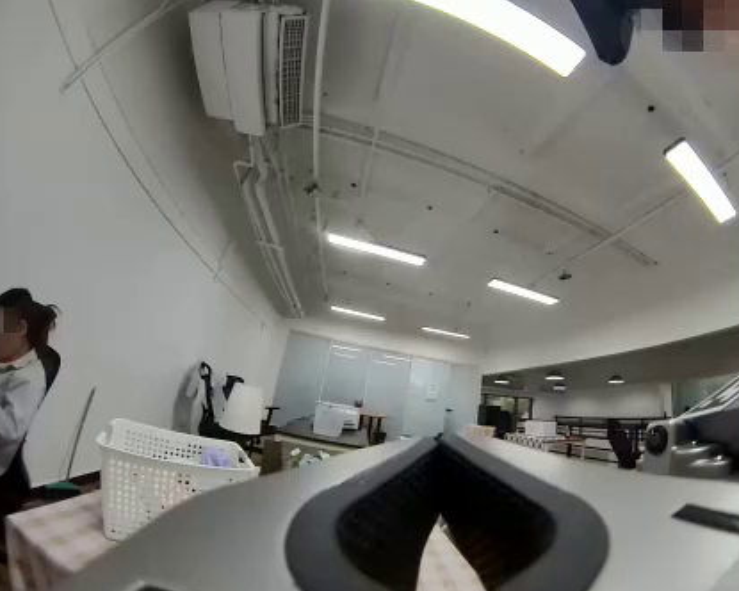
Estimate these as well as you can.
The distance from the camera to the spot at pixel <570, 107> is 1.45 m.
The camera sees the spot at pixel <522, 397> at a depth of 5.30 m.
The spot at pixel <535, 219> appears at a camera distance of 2.93 m.
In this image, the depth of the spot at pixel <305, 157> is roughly 3.02 m.
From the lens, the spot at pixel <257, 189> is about 2.47 m away.
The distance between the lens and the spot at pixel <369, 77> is 1.83 m.
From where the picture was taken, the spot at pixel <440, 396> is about 5.99 m away.
